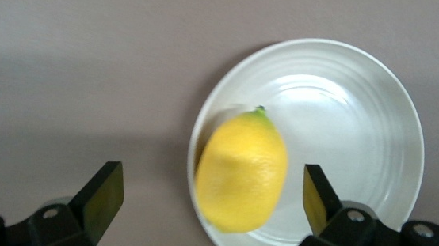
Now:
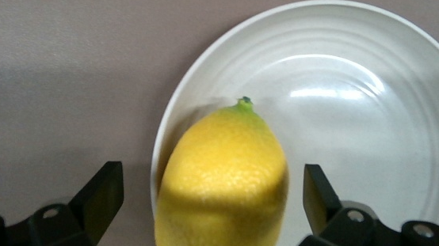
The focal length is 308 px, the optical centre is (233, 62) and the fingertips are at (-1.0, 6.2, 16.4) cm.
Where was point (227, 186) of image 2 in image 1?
[248, 164]
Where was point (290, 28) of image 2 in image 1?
[289, 56]
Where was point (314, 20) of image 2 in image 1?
[307, 51]
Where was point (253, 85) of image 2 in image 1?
[260, 95]
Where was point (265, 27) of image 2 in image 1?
[272, 55]
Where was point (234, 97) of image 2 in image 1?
[250, 104]
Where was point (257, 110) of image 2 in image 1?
[268, 115]
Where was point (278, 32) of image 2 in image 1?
[280, 59]
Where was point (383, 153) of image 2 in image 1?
[350, 147]
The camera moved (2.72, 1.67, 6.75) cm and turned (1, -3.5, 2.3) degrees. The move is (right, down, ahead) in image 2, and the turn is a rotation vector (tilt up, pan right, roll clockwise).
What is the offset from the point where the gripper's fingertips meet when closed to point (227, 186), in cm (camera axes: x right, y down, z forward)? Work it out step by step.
Same point in image 1: (248, 164)
Lens distortion: small
Without the rotation = (248, 164) rotated by (-1, 3.5, -2.3) degrees = (271, 169)
Parallax in x = 271 - 227 = 44 px
Pixels from centre = 271 - 233 = 38 px
Depth = (focal length * move right - pixels from centre * move ahead) / parallax = (308 * 2.72 - 38 * 6.75) / 44 = (837.76 - 256.5) / 44 = 581.26 / 44 = 13.2 cm
Right of the camera = (x - centre x) * depth / focal length = (227 - 233) * 13.2 / 308 = -0.3 cm
Down from the camera = (y - centre y) * depth / focal length = (186 - 62) * 13.2 / 308 = 5.3 cm
From the fingertips = (right, down, depth) - fingertips = (-0.3, 5.3, 13.2) - (-1.0, 6.2, 16.4) = (0.7, -0.9, -3.2) cm
If I closed now, would that point be between the fingertips? maybe
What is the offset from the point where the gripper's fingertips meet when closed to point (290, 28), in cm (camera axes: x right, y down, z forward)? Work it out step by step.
Same point in image 1: (289, 56)
Lens distortion: small
Without the rotation = (289, 56) rotated by (-1, 3.5, -2.3) degrees = (308, 59)
Parallax in y = 59 - 28 = 31 px
Pixels from centre = 59 - 62 = -3 px
Depth = (focal length * move down - pixels from centre * move ahead) / parallax = (308 * 1.67 - (-3) * 6.75) / 31 = (514.36 - (-20.25)) / 31 = 534.61 / 31 = 17.2 cm
Right of the camera = (x - centre x) * depth / focal length = (290 - 233) * 17.2 / 308 = 3.2 cm
Down from the camera = (y - centre y) * depth / focal length = (28 - 62) * 17.2 / 308 = -1.9 cm
From the fingertips = (right, down, depth) - fingertips = (3.2, -1.9, 17.2) - (-1.0, 6.2, 16.4) = (4.2, -8.1, 0.8) cm
If I closed now, would that point be between the fingertips? no
